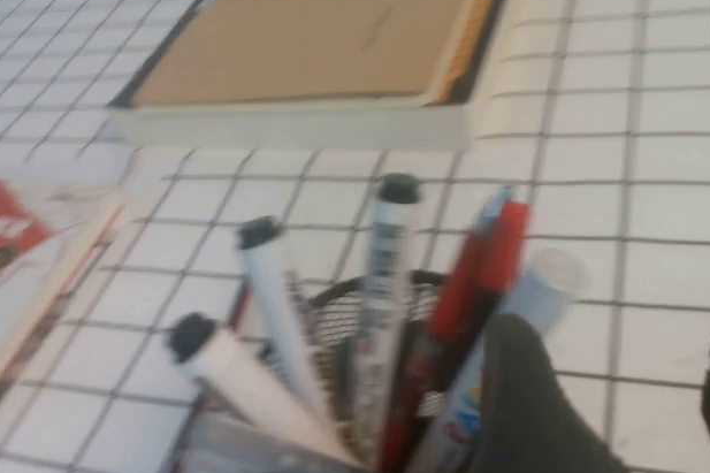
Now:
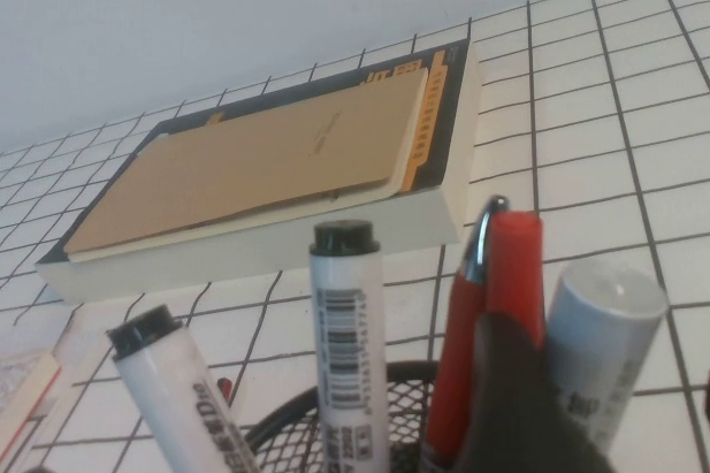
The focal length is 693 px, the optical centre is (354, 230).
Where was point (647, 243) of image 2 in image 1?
[622, 182]
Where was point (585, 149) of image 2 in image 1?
[597, 83]
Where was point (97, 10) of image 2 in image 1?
out of view
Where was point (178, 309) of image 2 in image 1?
[225, 167]
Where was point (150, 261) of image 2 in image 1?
[205, 123]
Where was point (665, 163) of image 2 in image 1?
[660, 112]
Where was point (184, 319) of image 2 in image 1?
[232, 178]
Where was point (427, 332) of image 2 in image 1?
[433, 226]
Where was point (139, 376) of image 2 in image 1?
[255, 262]
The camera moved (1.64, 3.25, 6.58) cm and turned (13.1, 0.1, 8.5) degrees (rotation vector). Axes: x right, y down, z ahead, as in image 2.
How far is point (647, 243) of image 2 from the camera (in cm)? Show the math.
Same point in image 1: (622, 182)
Lens distortion: small
With the camera's turn undone = (622, 182) rotated by (-13.1, -0.1, -8.5) degrees = (623, 301)
Disparity in y = 301 - 243 = 58 px
Pixels from centre = 301 - 230 = 71 px
Depth = (focal length · move down - pixels from centre · move ahead) / disparity = (693 · 3.25 - 71 · 6.58) / 58 = (2252.25 - 467.18) / 58 = 1785.07 / 58 = 30.8 cm
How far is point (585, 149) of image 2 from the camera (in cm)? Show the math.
Same point in image 1: (597, 83)
Lens distortion: small
With the camera's turn undone = (597, 83) rotated by (-13.1, -0.1, -8.5) degrees = (577, 210)
Disparity in y = 210 - 149 = 61 px
Pixels from centre = 210 - 230 = -20 px
Depth = (focal length · move down - pixels from centre · move ahead) / disparity = (693 · 3.25 - (-20) · 6.58) / 61 = (2252.25 - (-131.6)) / 61 = 2383.85 / 61 = 39.1 cm
